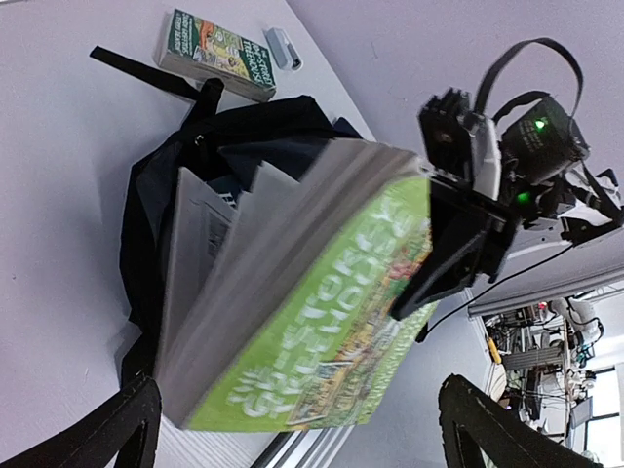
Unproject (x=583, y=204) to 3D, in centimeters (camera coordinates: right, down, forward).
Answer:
(34.3, -2.9, 30.6)

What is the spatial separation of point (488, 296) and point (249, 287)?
923mm

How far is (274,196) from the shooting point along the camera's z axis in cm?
15.2

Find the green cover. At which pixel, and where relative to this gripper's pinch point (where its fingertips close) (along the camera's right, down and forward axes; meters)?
[331, 322], offset (0.011, -0.013, 0.041)

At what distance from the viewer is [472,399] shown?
0.075 meters

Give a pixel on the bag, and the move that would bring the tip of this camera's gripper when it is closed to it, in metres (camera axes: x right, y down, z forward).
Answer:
[156,185], offset (-0.153, -0.096, 0.225)

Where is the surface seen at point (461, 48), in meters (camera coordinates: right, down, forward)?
(0.348, -0.396, 0.602)

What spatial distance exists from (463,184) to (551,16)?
0.614 m

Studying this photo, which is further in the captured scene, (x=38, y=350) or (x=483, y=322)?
(x=483, y=322)

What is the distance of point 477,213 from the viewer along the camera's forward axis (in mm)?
197

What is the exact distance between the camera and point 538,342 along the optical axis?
255.9 cm

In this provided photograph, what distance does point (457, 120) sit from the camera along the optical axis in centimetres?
15.7

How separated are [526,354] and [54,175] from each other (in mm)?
3502

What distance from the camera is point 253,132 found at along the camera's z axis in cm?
38.8

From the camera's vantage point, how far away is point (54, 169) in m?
0.287

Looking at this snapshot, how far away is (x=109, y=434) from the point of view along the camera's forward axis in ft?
0.201

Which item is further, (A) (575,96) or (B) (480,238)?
(A) (575,96)

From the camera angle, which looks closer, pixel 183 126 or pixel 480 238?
pixel 480 238

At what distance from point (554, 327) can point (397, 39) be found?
3058mm
